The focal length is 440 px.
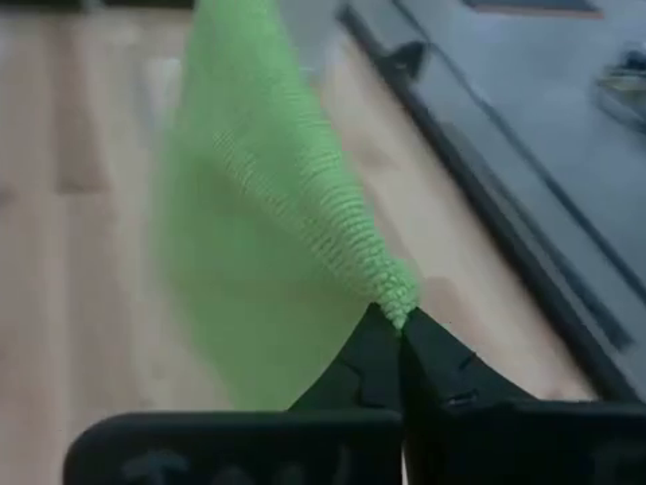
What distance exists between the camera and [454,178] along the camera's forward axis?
45.5cm

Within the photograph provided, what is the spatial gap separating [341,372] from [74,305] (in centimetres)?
28.3

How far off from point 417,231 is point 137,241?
23.7cm

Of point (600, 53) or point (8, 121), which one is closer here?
point (8, 121)

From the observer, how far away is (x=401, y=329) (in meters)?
0.088

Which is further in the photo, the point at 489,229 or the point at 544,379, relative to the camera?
the point at 489,229

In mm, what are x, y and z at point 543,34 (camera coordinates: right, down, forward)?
(1559, -1472, 2995)

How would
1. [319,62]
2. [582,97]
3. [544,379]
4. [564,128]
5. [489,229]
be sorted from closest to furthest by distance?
[544,379]
[489,229]
[319,62]
[564,128]
[582,97]

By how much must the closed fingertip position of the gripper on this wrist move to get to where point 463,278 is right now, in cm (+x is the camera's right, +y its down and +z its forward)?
(10.8, 1.2, 26.9)

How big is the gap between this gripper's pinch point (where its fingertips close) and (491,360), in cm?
26.2

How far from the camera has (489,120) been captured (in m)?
2.198

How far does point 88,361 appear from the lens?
10.87 inches

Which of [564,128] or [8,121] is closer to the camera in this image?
[8,121]

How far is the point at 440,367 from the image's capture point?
0.230 ft

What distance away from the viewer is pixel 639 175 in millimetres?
2160

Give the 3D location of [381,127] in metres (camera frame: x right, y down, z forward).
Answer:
(0.066, -0.129, 0.487)

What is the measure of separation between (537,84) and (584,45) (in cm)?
91.4

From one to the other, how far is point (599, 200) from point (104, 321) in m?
2.214

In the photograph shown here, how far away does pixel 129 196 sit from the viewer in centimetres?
36.0

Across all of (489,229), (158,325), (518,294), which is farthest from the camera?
(489,229)

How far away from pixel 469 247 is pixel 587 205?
185.8cm

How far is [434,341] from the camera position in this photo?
8.0 cm

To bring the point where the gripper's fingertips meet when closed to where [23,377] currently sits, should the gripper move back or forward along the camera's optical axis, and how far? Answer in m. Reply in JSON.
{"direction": "forward", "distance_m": 0.155}

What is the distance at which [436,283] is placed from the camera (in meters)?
0.368

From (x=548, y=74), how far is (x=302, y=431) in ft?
10.341

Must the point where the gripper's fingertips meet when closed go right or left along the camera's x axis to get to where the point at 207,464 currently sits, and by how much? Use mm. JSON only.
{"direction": "left", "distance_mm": 26}

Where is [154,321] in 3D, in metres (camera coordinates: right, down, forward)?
(-0.114, 0.053, 0.300)
